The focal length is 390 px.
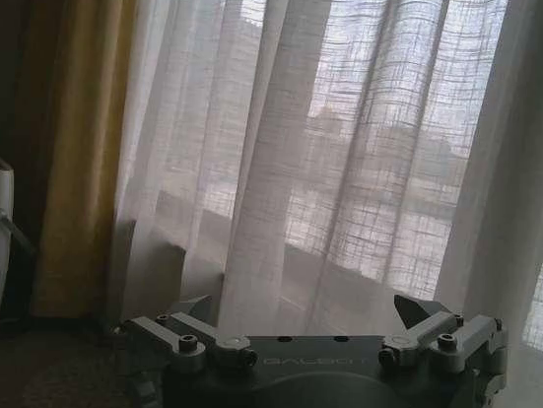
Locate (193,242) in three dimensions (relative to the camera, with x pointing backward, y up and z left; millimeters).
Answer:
(-970, -97, 192)

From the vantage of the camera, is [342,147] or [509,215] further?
[342,147]

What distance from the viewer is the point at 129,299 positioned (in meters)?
1.196

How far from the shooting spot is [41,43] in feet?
5.078

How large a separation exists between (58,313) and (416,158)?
1365 mm

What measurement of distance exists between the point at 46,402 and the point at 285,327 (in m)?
0.798

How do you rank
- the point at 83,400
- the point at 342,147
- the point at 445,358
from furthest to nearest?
1. the point at 83,400
2. the point at 342,147
3. the point at 445,358

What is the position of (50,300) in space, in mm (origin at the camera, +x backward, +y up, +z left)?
(-1376, -338, 774)

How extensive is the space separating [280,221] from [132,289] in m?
0.703

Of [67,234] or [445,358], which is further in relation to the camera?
[67,234]

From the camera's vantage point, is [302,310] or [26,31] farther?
[26,31]

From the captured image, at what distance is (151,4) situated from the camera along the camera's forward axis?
1.216 metres

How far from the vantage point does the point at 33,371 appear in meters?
1.166

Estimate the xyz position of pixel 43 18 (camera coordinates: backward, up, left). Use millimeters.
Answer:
(-1538, 715, 875)

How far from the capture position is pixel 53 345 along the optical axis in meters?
1.306

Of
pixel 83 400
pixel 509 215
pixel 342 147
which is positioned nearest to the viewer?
pixel 509 215

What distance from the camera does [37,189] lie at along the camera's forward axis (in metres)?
1.613

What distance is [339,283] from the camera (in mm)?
576

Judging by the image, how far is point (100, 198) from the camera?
138.5 centimetres

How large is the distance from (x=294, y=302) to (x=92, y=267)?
3.337 feet

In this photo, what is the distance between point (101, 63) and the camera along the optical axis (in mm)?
1299

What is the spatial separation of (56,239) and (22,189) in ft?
1.259

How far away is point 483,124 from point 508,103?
0.247 ft
